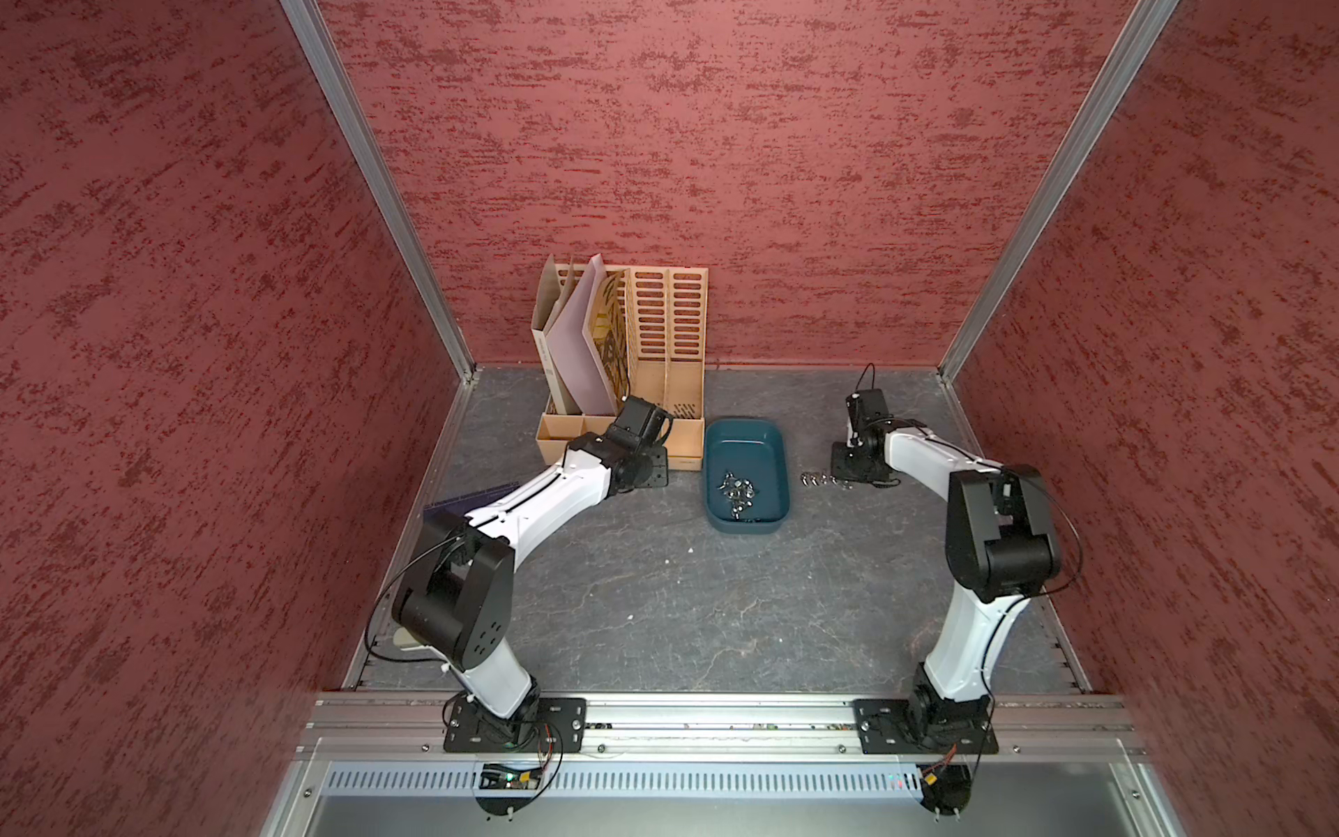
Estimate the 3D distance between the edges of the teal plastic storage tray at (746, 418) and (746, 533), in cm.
23.5
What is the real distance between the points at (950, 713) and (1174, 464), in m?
0.46
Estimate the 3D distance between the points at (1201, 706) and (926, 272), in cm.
80.9
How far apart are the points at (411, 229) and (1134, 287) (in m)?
1.24
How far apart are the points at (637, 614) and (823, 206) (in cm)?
81.4
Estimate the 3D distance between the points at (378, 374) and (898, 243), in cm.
102.8
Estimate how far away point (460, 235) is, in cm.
99.9
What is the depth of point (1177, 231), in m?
0.69
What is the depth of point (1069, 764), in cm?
77.4
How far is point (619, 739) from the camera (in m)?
0.75
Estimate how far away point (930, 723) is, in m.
0.67
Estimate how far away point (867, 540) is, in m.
0.96
